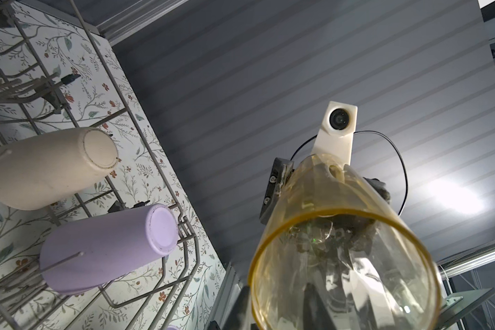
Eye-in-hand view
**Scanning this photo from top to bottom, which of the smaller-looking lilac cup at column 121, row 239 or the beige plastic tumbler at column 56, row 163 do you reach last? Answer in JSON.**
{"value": "the smaller-looking lilac cup"}

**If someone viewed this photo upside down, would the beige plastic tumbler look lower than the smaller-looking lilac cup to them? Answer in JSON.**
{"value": "yes"}

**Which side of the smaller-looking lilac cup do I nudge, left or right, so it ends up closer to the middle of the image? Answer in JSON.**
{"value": "left"}

